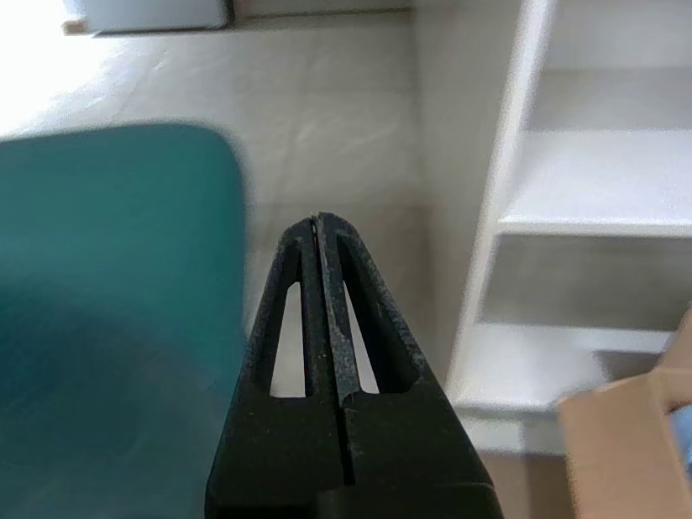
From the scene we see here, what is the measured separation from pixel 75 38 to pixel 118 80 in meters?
0.518

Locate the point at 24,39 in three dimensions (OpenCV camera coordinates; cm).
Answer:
(-142.3, -98.2, 223.3)

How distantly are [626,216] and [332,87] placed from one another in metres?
1.347

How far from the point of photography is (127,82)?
6.211 ft

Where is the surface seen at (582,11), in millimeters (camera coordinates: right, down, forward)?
(313, -332, 768)

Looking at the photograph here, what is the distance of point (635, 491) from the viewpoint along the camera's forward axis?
0.668 metres

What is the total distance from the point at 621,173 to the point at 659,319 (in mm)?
411

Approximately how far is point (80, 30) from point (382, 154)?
1.613 m

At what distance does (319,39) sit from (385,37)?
245mm

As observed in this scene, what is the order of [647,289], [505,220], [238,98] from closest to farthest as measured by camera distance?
[505,220]
[647,289]
[238,98]

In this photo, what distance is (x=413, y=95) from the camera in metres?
1.727

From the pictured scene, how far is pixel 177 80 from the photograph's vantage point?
188.2cm

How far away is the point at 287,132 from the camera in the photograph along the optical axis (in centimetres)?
162.4

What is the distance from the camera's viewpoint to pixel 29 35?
7.408 ft

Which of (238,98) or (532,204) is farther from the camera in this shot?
(238,98)

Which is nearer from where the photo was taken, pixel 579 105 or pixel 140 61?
pixel 579 105

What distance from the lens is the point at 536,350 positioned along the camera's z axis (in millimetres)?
899

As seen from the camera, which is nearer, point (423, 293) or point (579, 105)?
point (579, 105)

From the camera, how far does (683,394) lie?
75.9 cm

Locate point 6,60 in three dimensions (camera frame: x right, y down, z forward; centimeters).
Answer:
(-141.5, -83.2, 209.1)

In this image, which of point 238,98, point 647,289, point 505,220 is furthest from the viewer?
point 238,98

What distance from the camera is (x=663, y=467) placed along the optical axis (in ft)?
2.183

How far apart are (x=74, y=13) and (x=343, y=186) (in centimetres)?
165.1
